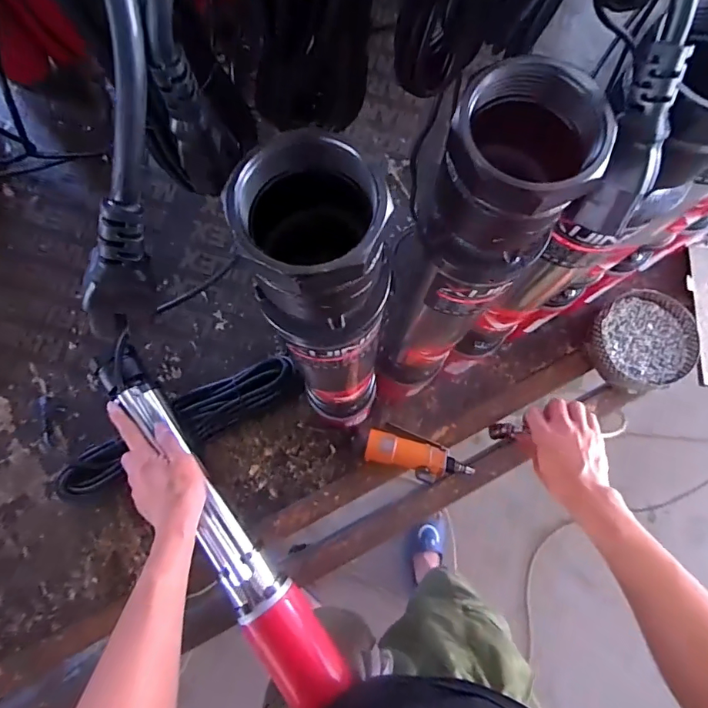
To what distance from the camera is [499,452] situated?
0.655 metres

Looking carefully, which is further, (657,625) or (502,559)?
(502,559)

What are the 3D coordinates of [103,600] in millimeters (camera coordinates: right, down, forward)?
(-326, 321, 607)

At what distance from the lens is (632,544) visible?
0.465 metres

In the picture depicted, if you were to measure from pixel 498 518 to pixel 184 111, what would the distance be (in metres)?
1.422

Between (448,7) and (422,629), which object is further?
(422,629)

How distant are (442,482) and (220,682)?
1.103m

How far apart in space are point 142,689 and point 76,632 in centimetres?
30.6

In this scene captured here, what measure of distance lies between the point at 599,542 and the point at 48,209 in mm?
871

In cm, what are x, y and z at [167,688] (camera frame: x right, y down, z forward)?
(-15.9, 28.5, 39.8)

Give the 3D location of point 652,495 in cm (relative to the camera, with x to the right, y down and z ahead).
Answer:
(92.7, 44.0, 144.6)

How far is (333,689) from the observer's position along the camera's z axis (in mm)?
548

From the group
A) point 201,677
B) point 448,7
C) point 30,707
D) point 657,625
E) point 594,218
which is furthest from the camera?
point 201,677

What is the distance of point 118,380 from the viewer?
0.571 metres

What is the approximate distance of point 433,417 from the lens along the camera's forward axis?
664mm

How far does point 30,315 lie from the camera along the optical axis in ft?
2.220

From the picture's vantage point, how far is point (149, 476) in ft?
1.716

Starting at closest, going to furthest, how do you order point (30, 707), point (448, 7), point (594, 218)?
point (594, 218)
point (448, 7)
point (30, 707)

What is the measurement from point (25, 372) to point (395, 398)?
1.739 ft

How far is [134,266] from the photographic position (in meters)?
0.157

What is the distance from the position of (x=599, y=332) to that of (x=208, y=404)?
21.86 inches

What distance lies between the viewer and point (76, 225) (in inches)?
28.67
